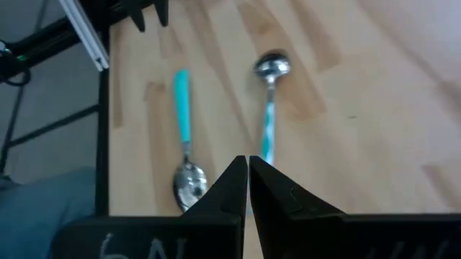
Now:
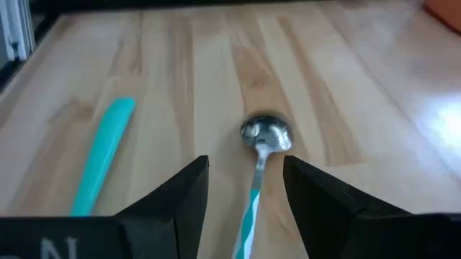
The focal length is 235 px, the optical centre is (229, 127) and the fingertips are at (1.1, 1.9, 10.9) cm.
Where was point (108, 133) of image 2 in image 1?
[181, 95]
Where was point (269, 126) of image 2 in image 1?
[274, 61]
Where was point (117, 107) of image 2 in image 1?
[179, 80]
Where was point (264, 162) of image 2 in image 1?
[273, 84]
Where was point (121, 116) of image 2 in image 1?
[183, 85]
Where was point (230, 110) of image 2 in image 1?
[247, 56]
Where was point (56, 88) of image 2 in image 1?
[136, 79]
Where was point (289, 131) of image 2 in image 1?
[288, 60]
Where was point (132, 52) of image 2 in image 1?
[170, 39]
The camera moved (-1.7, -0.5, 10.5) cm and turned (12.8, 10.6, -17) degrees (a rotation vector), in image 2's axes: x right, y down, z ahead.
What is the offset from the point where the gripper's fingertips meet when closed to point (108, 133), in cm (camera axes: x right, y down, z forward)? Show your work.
Match in image 1: (181, 95)
Lens distortion: small
With the camera's turn undone = (181, 95) rotated by (-12.8, -10.6, 17) degrees = (139, 127)
Parallax in x = 139 - 108 = 31 px
Pixels from centre = 139 - 229 = -90 px
Depth = (focal length * move right - pixels from centre * move ahead) / parallax = (235 * (-1.7) - (-90) * 10.5) / 31 = (-399.5 - (-945)) / 31 = 545.5 / 31 = 17.6 cm
Right of the camera = (x - centre x) * depth / focal length = (108 - 229) * 17.6 / 235 = -9.1 cm
Down from the camera = (y - centre y) * depth / focal length = (133 - 127) * 17.6 / 235 = 0.4 cm
Offset = (right, down, depth) - fingertips = (-9.1, 0.4, 17.6) - (1.1, 1.9, 10.9) = (-10.2, -1.5, 6.7) cm
Would closing now pinch that exact spot? no
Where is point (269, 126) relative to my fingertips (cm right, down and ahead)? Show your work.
Match in image 1: (274, 61)
Lens distortion: small
With the camera's turn undone = (274, 61) rotated by (-12.8, -10.6, 17) degrees = (239, 124)
Parallax in x = 239 - 269 = -30 px
Pixels from centre = 239 - 229 = 10 px
Depth = (focal length * move right - pixels from centre * move ahead) / parallax = (235 * (-1.7) - 10 * 10.5) / (-30) = (-399.5 - 105) / (-30) = -504.5 / (-30) = 16.8 cm
Right of the camera = (x - centre x) * depth / focal length = (269 - 229) * 16.8 / 235 = 2.9 cm
Down from the camera = (y - centre y) * depth / focal length = (126 - 127) * 16.8 / 235 = -0.1 cm
Offset = (right, down, depth) - fingertips = (2.9, -0.1, 16.8) - (1.1, 1.9, 10.9) = (1.8, -2.0, 5.9) cm
Would closing now pinch that exact spot? no
